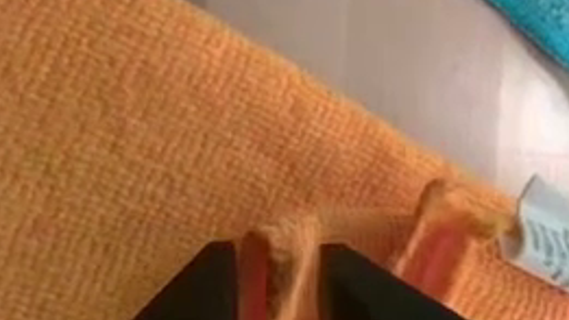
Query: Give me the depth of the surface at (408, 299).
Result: approx. 8.6 cm
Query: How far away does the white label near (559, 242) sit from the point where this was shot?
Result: approx. 14.1 cm
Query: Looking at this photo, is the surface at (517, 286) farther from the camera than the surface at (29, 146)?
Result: yes
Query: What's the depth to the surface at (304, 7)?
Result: approx. 14.3 cm
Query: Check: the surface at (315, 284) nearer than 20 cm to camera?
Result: yes
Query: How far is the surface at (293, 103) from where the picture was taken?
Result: approx. 12.4 cm
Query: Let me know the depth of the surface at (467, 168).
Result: approx. 16.8 cm
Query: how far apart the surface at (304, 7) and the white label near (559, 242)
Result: approx. 6.8 cm
